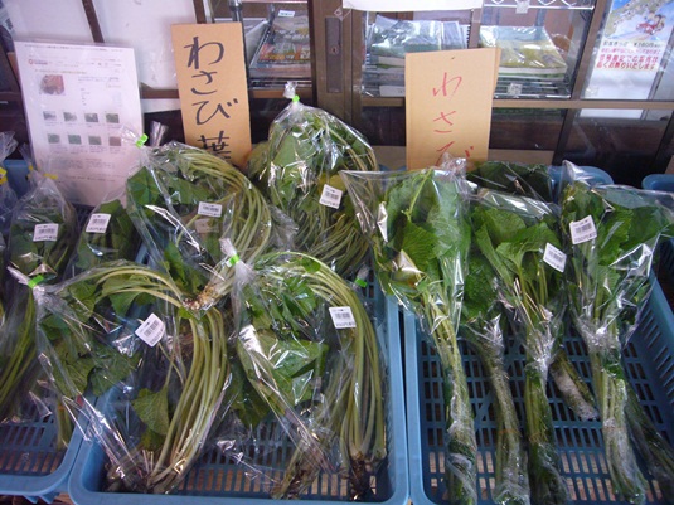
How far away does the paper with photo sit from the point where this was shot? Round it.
About 134 centimetres.
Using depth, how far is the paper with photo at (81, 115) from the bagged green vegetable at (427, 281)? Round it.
About 66 centimetres.
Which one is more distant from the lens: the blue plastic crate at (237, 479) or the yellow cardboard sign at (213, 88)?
The yellow cardboard sign.
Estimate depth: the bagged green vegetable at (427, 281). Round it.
About 112 centimetres.
